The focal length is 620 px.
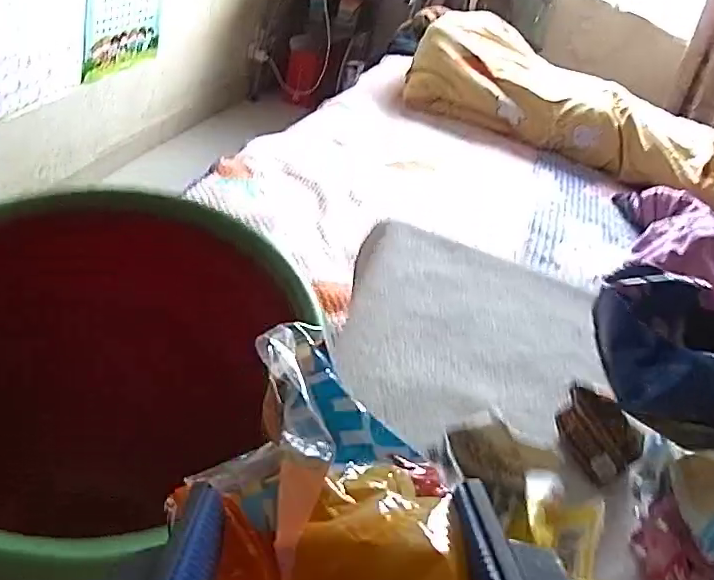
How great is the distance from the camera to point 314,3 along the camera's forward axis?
2.709m

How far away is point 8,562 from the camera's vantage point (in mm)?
154

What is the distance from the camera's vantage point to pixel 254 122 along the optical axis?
2.621 m

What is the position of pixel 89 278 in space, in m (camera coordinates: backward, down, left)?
(-0.340, -0.009, 0.157)

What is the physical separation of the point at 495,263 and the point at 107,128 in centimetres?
182.2

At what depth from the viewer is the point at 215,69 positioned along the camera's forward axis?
8.107 ft

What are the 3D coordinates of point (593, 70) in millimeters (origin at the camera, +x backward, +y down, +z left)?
(-2659, -1062, -1124)

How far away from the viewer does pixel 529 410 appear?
0.356 metres

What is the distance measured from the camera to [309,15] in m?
2.753

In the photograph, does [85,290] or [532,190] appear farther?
[532,190]

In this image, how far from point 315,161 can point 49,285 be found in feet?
3.335

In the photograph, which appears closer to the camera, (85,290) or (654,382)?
(654,382)

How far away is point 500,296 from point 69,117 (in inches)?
67.35

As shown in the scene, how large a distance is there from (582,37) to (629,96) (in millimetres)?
945

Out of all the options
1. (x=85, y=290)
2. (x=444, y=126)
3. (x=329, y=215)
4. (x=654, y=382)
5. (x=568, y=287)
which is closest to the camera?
(x=654, y=382)

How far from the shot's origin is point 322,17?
273.2 centimetres

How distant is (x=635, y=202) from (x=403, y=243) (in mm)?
1270

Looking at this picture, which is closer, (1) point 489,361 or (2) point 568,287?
(1) point 489,361

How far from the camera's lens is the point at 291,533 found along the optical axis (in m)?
0.101

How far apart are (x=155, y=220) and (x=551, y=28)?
277.9 cm

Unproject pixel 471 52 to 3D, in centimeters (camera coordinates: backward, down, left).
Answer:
(-174.1, -71.9, -34.5)

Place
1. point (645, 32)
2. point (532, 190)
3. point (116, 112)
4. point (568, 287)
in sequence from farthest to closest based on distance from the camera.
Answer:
point (645, 32) > point (116, 112) > point (532, 190) > point (568, 287)

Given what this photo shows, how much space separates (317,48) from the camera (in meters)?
2.768
